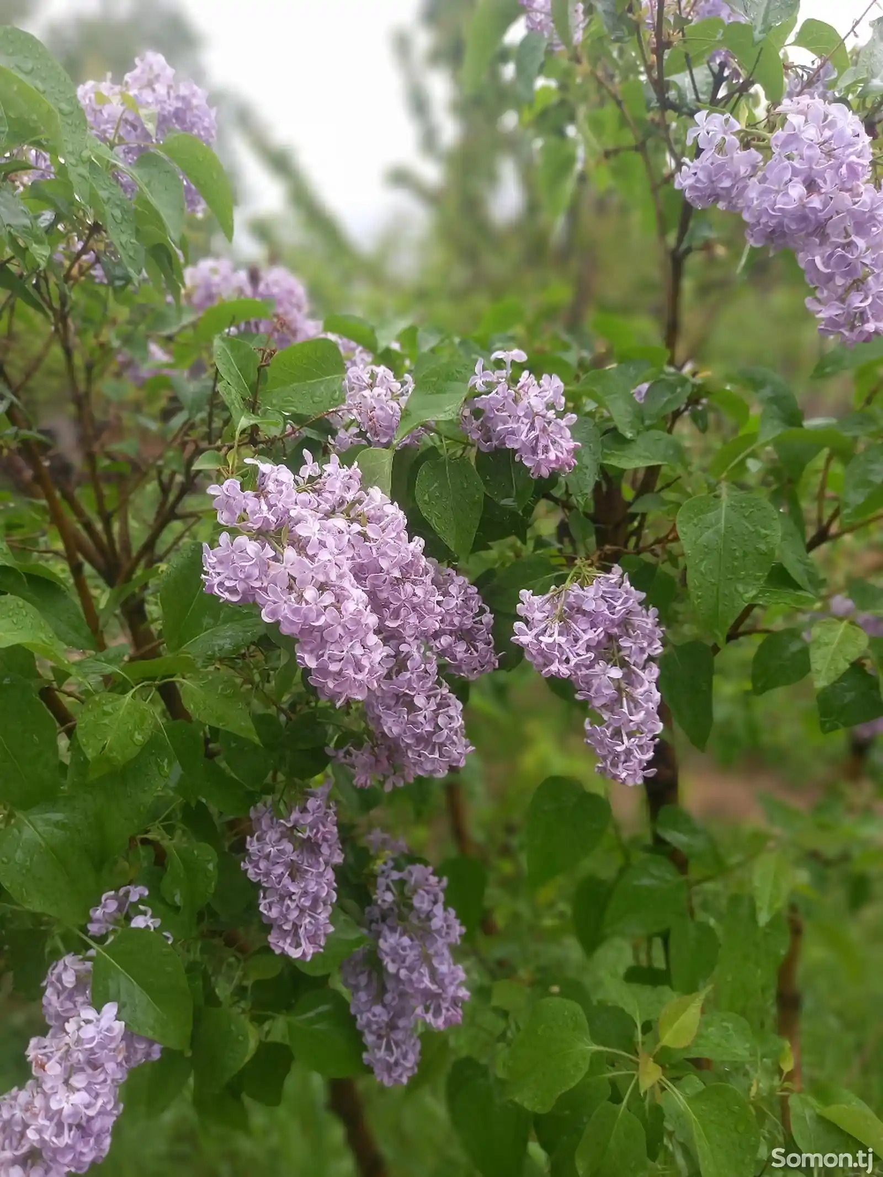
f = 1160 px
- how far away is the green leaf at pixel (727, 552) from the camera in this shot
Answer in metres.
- Around 0.578 metres.
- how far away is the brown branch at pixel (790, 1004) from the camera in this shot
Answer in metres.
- Around 0.932 metres.
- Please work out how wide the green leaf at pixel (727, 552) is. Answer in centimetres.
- About 4.6 centimetres across.
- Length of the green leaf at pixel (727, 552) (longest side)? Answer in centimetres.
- My estimate is 7.5 centimetres.
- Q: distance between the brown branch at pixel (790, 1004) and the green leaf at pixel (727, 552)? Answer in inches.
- I get 20.4 inches.
